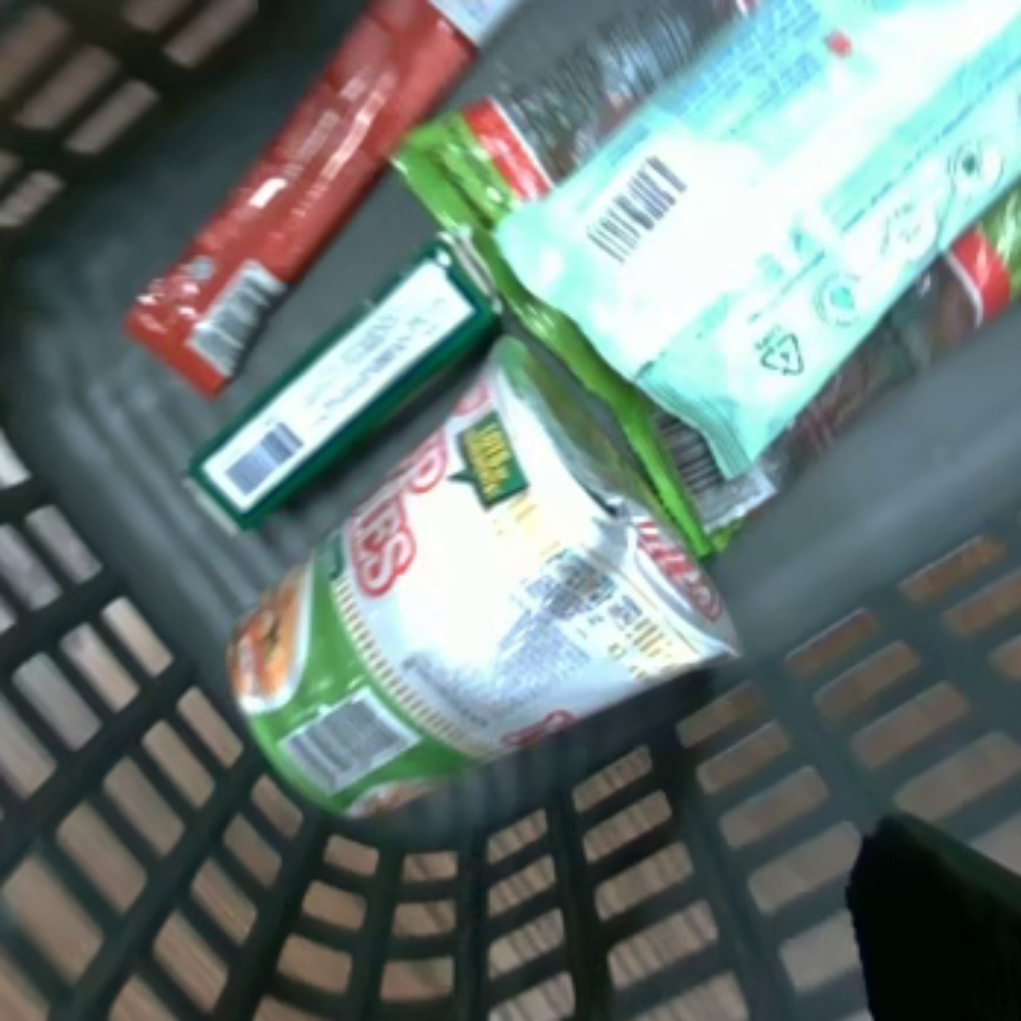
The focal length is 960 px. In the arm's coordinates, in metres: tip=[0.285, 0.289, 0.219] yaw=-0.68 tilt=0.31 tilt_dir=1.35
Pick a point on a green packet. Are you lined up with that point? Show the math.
Green packet: at (394, 347)
Where the gripper would land: (470, 595)
Error right in the picture ≈ -0.024 m
Error up in the picture ≈ 0.052 m
Picture right, in the arm's axes = (cos(yaw), sin(yaw)) = (cos(-0.68), sin(-0.68)) = (0.778, -0.629)
Picture up, in the arm's axes = (-sin(yaw), cos(yaw)) = (0.629, 0.778)
Move = error right · picture right + error up · picture up = -0.024 · (0.778, -0.629) + 0.052 · (0.629, 0.778) = (0.014, 0.056) m
New position = tip + move = (0.285, 0.289) + (0.014, 0.056) = (0.299, 0.345) m
Length of the move = √(0.014² + 0.056²) = 0.058 m
Lined up (within 0.02 m)? 0.058 ≥ 0.02, so no
